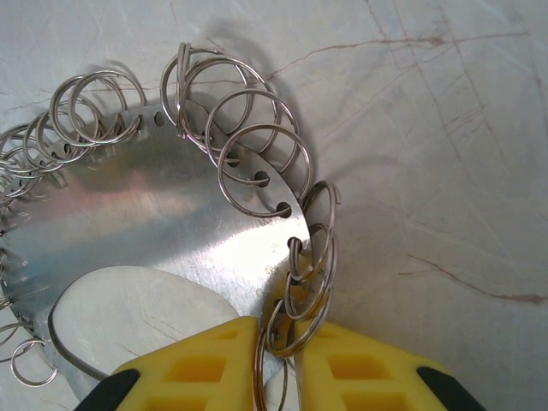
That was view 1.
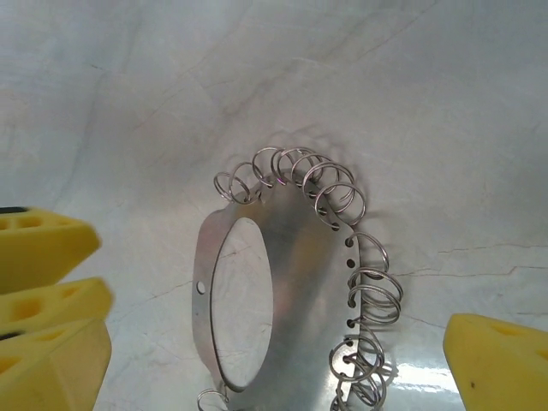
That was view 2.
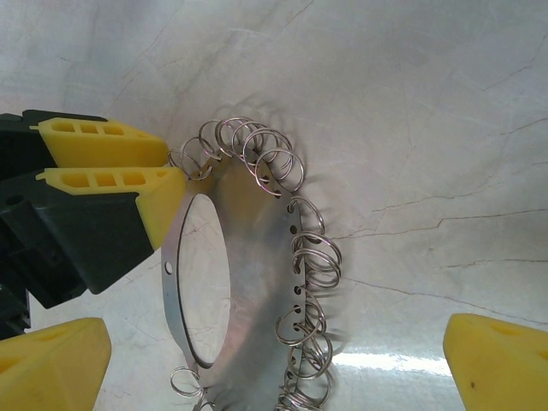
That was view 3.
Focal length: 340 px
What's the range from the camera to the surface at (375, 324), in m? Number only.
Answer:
0.143
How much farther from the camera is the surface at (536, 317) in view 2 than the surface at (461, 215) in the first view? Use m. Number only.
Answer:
0.052
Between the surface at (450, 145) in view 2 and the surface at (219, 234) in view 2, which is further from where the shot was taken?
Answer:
surface at (219, 234) in view 2
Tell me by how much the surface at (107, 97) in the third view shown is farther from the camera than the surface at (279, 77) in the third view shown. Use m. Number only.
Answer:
0.092
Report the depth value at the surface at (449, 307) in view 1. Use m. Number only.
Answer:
0.073
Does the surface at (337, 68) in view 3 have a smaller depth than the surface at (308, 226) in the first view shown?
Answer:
no
